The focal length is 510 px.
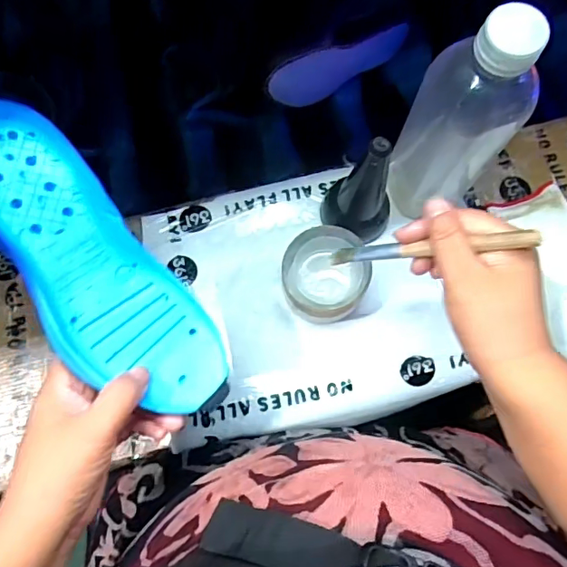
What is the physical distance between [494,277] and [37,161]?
11.90 inches

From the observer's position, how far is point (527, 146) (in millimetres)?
564

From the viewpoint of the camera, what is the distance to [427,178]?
46.2cm

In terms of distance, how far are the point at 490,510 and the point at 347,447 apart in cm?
9.6

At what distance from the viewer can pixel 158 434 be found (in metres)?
0.344

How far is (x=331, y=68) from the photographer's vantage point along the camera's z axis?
58.2 cm

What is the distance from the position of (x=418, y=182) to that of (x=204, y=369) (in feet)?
0.871

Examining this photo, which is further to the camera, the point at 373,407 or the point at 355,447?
the point at 373,407

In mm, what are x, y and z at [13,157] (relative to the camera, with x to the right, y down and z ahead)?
(-174, -81, 327)

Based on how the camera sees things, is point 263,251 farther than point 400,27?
No

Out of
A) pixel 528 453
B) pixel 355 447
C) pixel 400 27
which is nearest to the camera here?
pixel 528 453

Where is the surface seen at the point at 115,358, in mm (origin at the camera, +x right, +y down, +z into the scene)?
(-113, 50, 340)

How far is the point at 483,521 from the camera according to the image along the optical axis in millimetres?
302

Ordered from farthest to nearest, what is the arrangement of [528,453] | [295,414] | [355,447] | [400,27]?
[400,27], [295,414], [355,447], [528,453]

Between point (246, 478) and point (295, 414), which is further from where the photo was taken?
point (295, 414)

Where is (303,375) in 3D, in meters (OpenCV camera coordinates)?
(0.020, 0.089, 0.490)

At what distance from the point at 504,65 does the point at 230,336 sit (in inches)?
12.88

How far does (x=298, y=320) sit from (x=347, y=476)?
207 millimetres

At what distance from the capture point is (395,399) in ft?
1.599

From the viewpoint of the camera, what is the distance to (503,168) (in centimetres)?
55.4

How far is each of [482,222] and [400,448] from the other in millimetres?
168

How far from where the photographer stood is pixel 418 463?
340 millimetres

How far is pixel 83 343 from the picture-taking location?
1.083 feet
